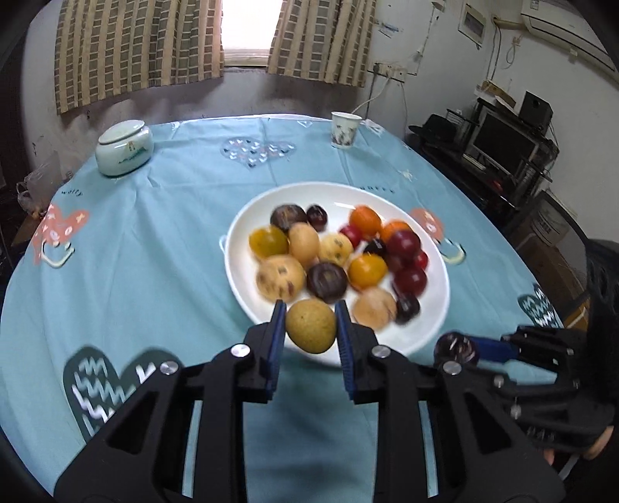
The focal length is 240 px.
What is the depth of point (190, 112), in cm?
88.4
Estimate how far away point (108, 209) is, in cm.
27.6
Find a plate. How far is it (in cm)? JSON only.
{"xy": [336, 198], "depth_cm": 33.9}
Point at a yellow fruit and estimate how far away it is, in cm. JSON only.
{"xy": [310, 320], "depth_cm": 10.6}
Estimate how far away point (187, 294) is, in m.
0.22
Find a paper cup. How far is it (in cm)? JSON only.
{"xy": [344, 124], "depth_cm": 49.4}
